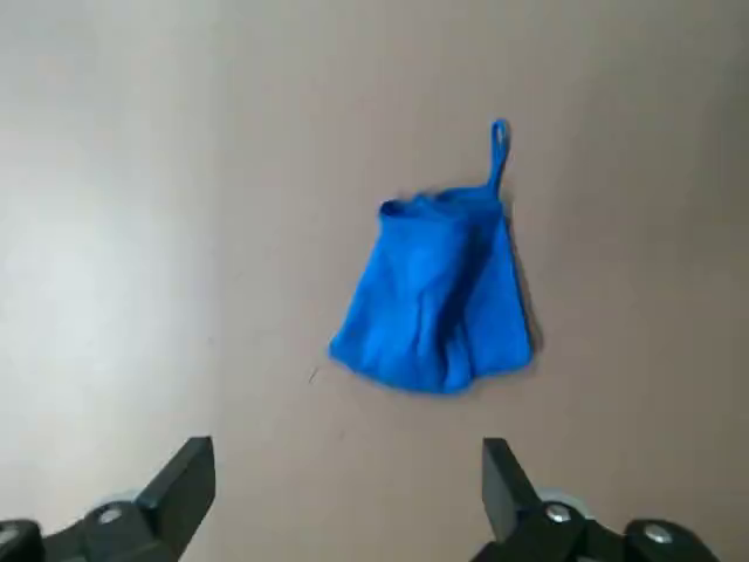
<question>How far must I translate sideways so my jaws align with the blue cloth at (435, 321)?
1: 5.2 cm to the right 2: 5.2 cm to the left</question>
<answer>1</answer>
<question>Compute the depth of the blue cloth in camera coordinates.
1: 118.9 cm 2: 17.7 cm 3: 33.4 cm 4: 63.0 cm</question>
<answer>3</answer>
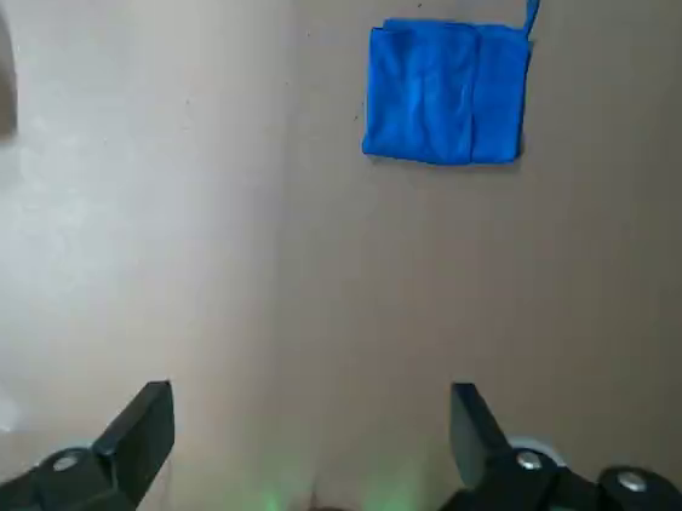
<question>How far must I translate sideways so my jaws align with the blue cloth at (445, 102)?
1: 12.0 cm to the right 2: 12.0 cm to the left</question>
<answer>1</answer>
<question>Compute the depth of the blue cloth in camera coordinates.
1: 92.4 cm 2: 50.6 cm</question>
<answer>2</answer>
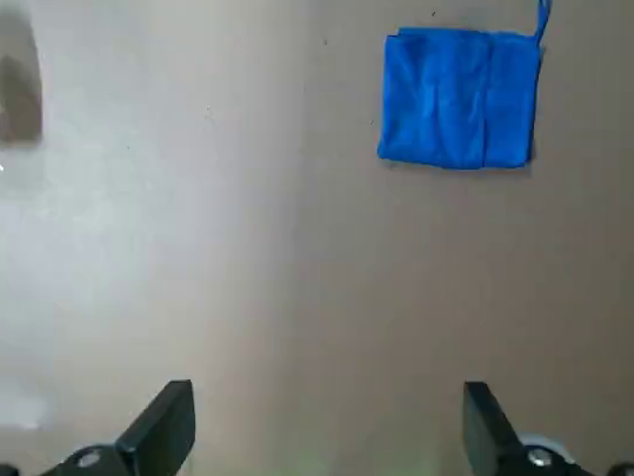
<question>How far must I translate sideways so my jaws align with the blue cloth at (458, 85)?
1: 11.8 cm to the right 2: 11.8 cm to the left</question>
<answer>1</answer>
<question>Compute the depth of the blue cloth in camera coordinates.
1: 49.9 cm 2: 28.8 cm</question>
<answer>1</answer>
